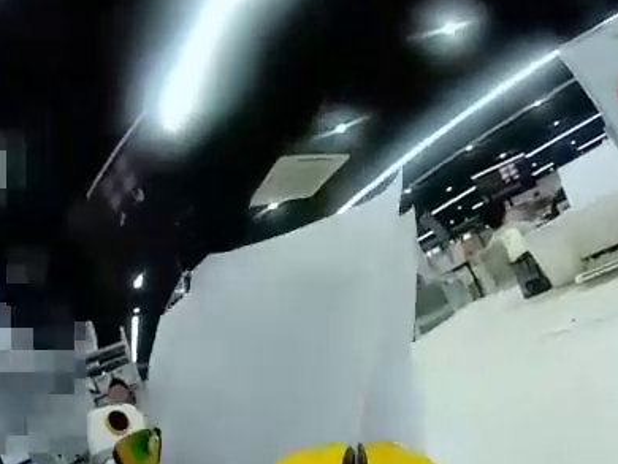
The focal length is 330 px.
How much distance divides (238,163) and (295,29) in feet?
5.179

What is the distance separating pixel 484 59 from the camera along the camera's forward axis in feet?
9.870

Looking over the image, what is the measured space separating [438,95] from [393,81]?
74.7 centimetres

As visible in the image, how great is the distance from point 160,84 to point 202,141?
2.802ft

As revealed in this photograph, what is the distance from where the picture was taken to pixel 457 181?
534.8cm

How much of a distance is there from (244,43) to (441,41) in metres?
1.834

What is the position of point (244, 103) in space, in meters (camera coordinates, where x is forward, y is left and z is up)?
(2.703, 0.568, 1.118)

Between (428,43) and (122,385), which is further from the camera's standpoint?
(122,385)

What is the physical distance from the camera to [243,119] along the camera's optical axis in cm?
286.9

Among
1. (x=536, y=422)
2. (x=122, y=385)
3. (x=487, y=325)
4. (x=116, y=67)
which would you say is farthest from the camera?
(x=122, y=385)

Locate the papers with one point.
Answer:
(282, 368)

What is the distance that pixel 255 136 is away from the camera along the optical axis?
10.322ft

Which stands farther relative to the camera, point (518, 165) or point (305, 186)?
point (305, 186)

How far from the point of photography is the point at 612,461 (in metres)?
0.095

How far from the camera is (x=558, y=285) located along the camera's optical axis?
1.959ft

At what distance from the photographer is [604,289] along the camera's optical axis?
15.78 inches

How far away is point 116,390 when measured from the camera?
2.953 metres

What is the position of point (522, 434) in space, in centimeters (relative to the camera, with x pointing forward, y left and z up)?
(18.9, -16.9, -15.7)
